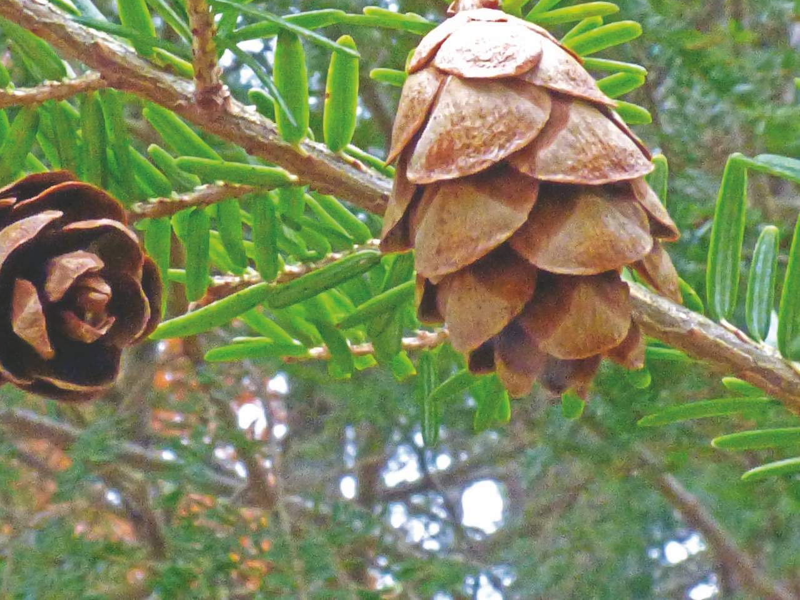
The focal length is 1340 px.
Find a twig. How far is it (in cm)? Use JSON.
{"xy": [367, 349], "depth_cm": 9.1}
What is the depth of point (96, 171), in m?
0.075
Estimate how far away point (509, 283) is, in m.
0.066
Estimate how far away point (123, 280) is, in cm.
7.2
